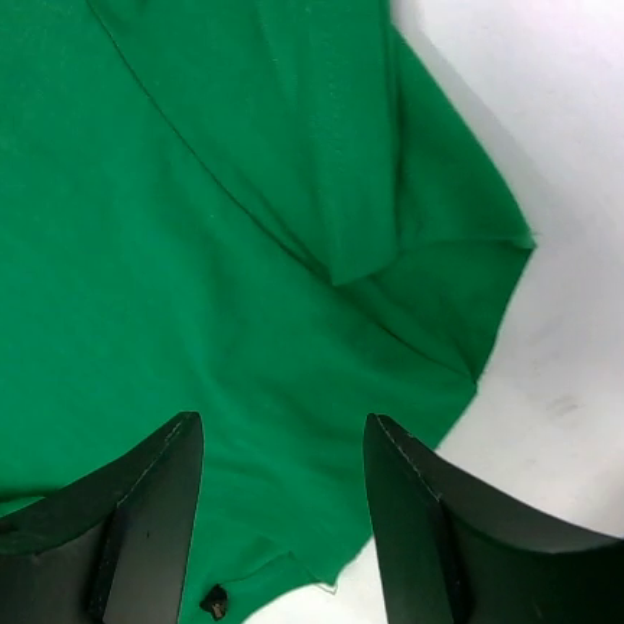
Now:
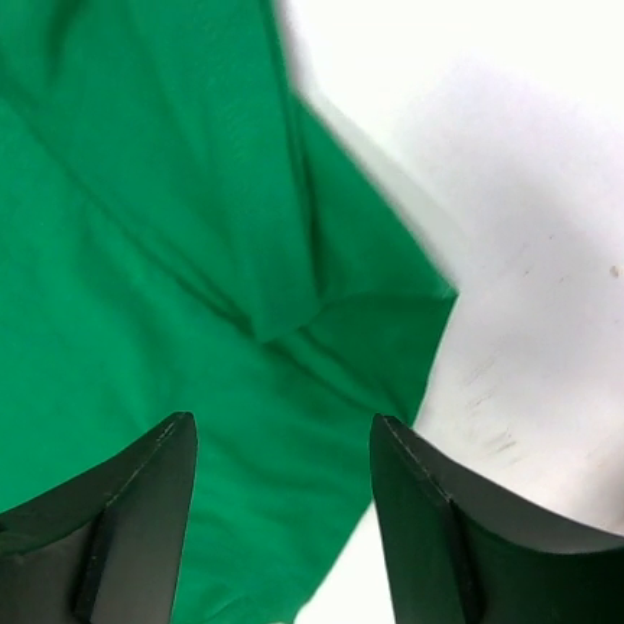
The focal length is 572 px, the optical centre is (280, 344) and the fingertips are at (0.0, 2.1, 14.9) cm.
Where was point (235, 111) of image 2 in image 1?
[334, 40]
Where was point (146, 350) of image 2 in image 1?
[213, 292]
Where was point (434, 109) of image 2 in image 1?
[531, 47]
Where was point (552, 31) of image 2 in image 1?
out of view
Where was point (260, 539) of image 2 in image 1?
[309, 494]
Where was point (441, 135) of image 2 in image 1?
[535, 77]
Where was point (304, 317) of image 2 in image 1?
[378, 263]
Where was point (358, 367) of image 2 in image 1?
[428, 318]
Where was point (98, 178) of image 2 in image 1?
[182, 109]
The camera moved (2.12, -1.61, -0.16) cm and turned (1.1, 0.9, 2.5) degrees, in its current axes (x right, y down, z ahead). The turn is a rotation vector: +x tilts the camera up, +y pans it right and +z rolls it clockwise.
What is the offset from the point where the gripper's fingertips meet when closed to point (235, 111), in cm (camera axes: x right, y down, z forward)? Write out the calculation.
In image 1: (334, 40)
Lens distortion: small
Corrected for the turn = (334, 40) rotated by (-1.1, -0.9, -2.5) degrees = (312, 52)
Parallax in x = 312 - 235 = 77 px
Pixels from centre = 312 - 280 = 32 px
Depth = (focal length × move right - pixels from centre × move ahead) / parallax = (572 × 2.12 - 32 × (-0.16)) / 77 = (1212.64 - (-5.12)) / 77 = 1217.76 / 77 = 15.8 cm
Right of the camera = (x - centre x) × depth / focal length = (235 - 280) × 15.8 / 572 = -1.2 cm
Down from the camera = (y - centre y) × depth / focal length = (111 - 344) × 15.8 / 572 = -6.4 cm
Offset = (right, down, depth) - fingertips = (-1.2, -6.4, 15.8) - (0.0, 2.1, 14.9) = (-1.2, -8.5, 0.9) cm
Would closing now pinch that exact spot? no
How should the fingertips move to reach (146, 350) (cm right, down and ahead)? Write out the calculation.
In image 1: (213, 292)
Lens distortion: small
Corrected for the turn = (213, 292) rotated by (-1.1, -0.9, -2.5) degrees = (202, 306)
Parallax in x = 202 - 146 = 56 px
Pixels from centre = 202 - 280 = -78 px
Depth = (focal length × move right - pixels from centre × move ahead) / parallax = (572 × 2.12 - (-78) × (-0.16)) / 56 = (1212.64 - 12.48) / 56 = 1200.16 / 56 = 21.4 cm
Right of the camera = (x - centre x) × depth / focal length = (146 - 280) × 21.4 / 572 = -5.0 cm
Down from the camera = (y - centre y) × depth / focal length = (350 - 344) × 21.4 / 572 = 0.2 cm
Offset = (right, down, depth) - fingertips = (-5.0, 0.2, 21.4) - (0.0, 2.1, 14.9) = (-5.0, -1.9, 6.5) cm
Would closing now pinch that exact spot? no
